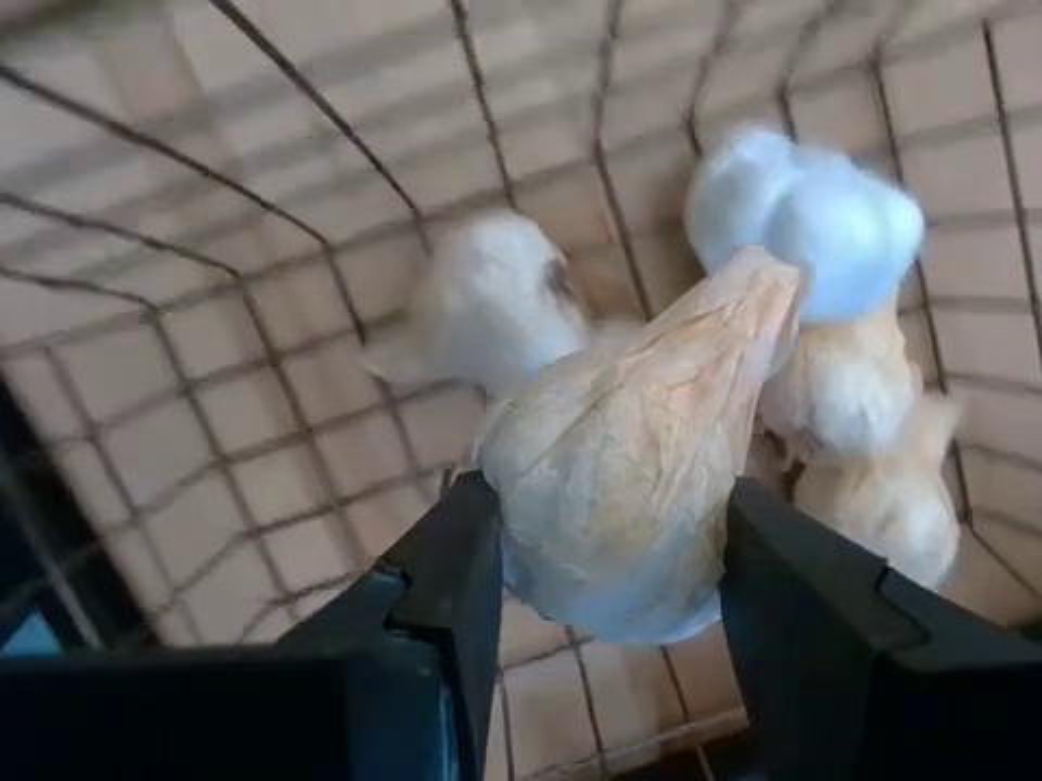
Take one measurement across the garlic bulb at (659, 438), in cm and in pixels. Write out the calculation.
True span ≈ 3.5 cm
Edges: (506, 397), (745, 461)
Span in the image = √((745 - 506)² + (461 - 397)²) = 247 px
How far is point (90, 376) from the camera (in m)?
0.207
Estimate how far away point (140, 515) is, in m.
0.216
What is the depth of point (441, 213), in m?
0.200
